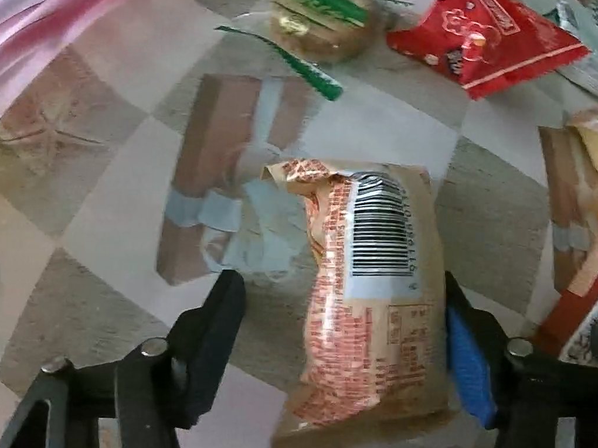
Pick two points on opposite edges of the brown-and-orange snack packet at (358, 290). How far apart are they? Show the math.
Physical span ~ 3.8 cm
Edge pixels: (310, 294), (444, 283)
Span in pixels = sqrt((444 - 310)**2 + (294 - 283)**2) = 134 px
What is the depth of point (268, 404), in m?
0.109
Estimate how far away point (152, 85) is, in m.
0.141
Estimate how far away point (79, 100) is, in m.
0.122
